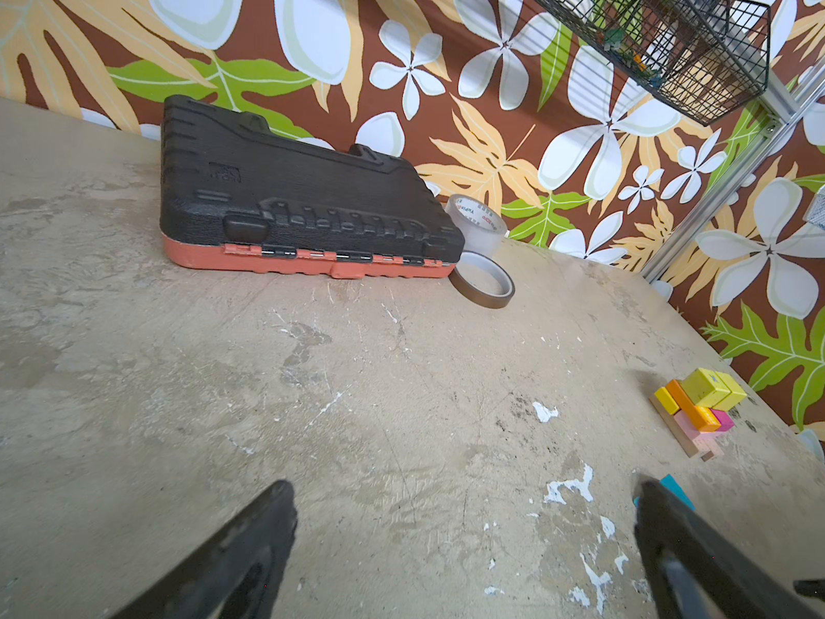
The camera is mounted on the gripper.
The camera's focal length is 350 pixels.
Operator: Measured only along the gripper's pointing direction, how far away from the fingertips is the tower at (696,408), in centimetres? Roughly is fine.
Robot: about 23 cm
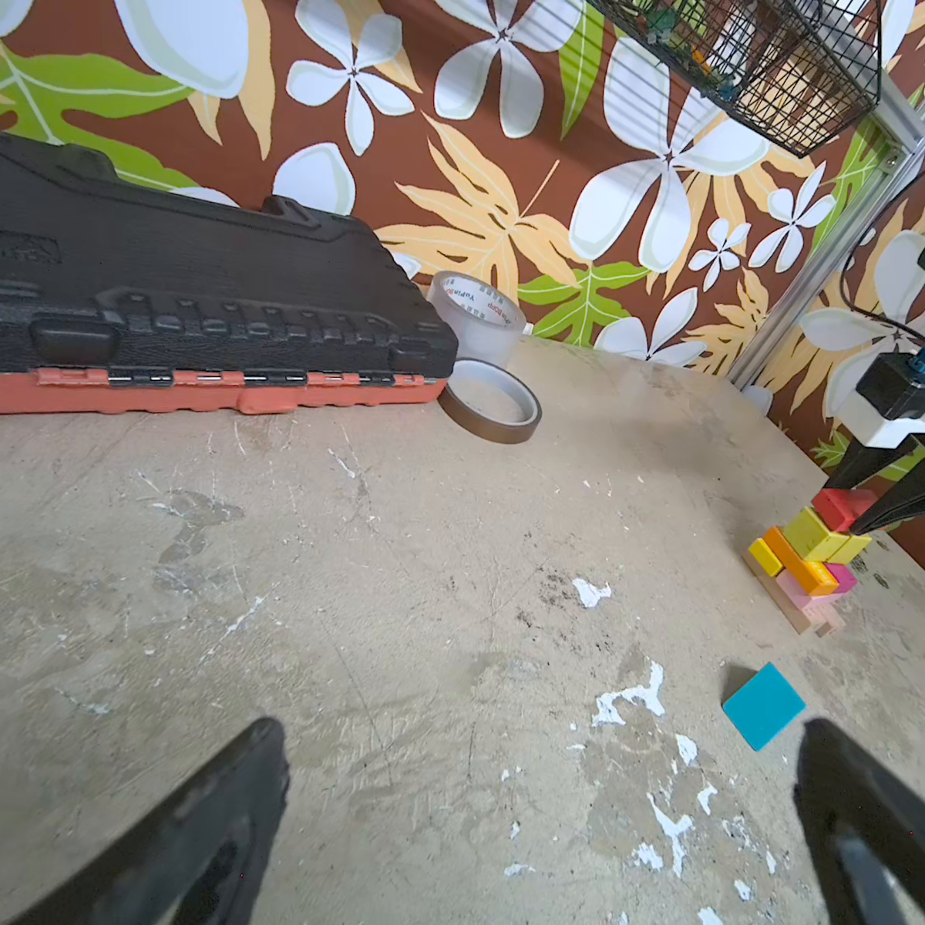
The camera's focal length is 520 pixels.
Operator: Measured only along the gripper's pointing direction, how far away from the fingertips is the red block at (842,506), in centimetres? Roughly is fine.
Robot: about 28 cm
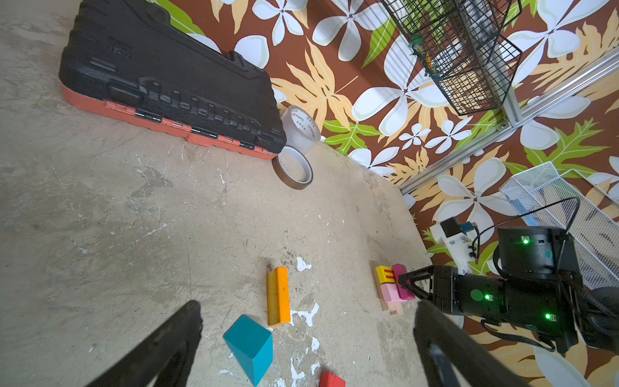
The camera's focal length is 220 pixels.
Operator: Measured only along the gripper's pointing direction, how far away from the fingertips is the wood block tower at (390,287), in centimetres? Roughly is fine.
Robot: about 23 cm
